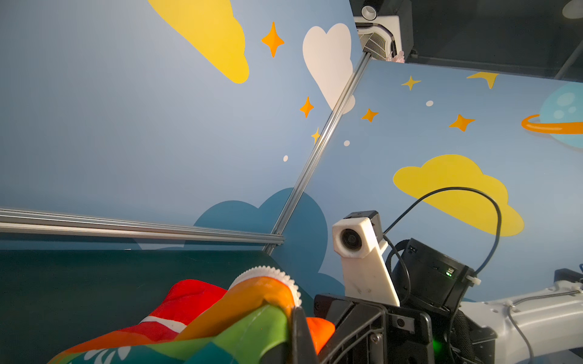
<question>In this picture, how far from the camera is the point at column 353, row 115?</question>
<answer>Roughly 32.6 in.</answer>
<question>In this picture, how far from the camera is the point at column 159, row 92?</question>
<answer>Roughly 16.0 in.</answer>
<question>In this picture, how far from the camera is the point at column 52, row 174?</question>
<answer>Roughly 13.9 in.</answer>
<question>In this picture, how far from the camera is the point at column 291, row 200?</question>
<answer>Roughly 34.2 in.</answer>
